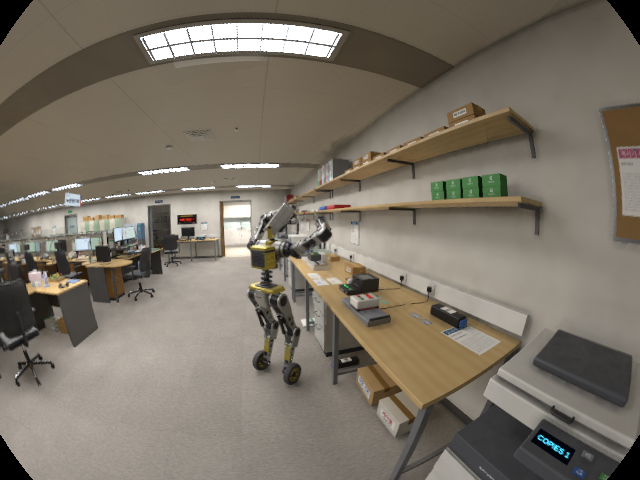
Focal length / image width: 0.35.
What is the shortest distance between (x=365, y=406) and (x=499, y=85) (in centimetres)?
234.2

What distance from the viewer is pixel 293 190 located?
25.379 feet

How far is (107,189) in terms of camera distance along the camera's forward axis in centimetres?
437.1

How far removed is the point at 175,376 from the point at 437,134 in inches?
109.69

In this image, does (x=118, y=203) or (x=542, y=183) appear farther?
(x=118, y=203)

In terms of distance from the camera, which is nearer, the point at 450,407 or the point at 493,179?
the point at 493,179

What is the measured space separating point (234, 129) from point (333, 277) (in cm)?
205.5

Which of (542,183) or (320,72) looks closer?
(542,183)

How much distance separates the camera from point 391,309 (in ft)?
4.706

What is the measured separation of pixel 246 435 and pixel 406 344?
1231 mm

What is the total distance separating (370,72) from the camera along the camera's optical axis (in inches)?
51.21

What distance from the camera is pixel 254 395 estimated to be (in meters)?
1.498

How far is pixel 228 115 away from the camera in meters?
1.933

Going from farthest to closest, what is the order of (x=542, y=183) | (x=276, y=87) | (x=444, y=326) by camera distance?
(x=276, y=87) → (x=444, y=326) → (x=542, y=183)

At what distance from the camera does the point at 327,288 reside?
1.946 m

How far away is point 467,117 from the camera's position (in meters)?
0.884

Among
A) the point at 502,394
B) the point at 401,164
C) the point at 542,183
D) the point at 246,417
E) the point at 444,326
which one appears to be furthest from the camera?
the point at 401,164

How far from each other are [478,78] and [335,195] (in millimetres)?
2807

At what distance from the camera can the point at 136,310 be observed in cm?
276.1

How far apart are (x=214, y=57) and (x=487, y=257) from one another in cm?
209.2

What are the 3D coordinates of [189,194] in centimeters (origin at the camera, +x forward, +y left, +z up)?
(731.8, 485.7, 169.3)

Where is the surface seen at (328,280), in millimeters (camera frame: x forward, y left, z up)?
(2193, -84, -398)

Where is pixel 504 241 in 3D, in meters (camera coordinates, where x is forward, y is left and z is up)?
(0.942, -1.005, -0.008)
